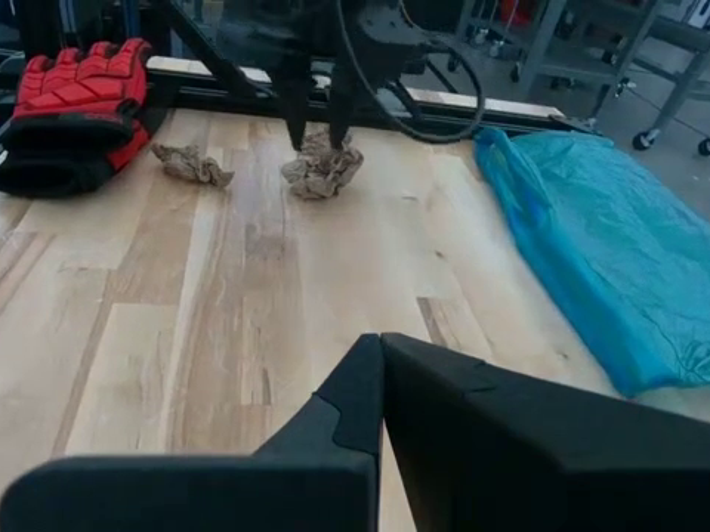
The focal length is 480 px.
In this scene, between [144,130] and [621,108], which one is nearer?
[144,130]

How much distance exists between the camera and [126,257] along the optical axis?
1.163 feet

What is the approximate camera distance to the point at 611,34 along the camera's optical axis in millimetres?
3254

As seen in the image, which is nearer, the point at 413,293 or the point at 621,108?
the point at 413,293

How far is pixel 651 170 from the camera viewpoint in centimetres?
299.0

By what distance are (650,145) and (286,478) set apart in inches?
152.93

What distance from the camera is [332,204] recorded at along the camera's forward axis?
0.472m

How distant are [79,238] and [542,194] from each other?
0.429 m

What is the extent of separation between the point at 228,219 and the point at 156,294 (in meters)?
0.112

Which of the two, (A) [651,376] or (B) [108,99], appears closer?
(A) [651,376]

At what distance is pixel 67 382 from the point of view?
0.872 feet

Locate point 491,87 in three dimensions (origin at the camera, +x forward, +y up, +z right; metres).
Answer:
(3.370, 1.236, 0.943)

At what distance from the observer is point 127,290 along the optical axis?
33.0cm

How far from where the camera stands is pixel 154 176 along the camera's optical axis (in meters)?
0.448

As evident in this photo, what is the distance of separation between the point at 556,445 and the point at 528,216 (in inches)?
18.44

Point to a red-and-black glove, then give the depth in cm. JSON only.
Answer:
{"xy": [79, 102], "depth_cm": 41.3}

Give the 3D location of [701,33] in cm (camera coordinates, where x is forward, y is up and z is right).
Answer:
(299.2, 141.1, 209.5)

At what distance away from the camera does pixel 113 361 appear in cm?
28.3
